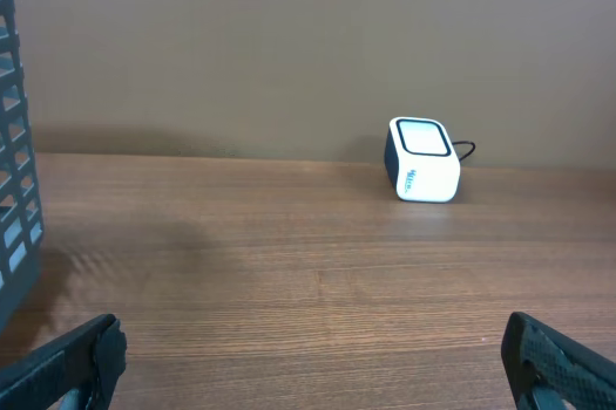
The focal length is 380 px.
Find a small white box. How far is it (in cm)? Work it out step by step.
Location: (421, 159)
Opposite edges: (384, 155), (460, 166)
Size in the image = sqrt((460 - 384)^2 + (166 - 155)^2) = 77 px
True size ≈ 11.2 cm
Depth = focal length * true size / size in the image = 380 * 11.2 / 77 = 55.3 cm
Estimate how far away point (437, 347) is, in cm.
32.0
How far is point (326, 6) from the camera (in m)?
0.542
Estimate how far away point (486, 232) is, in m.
0.488
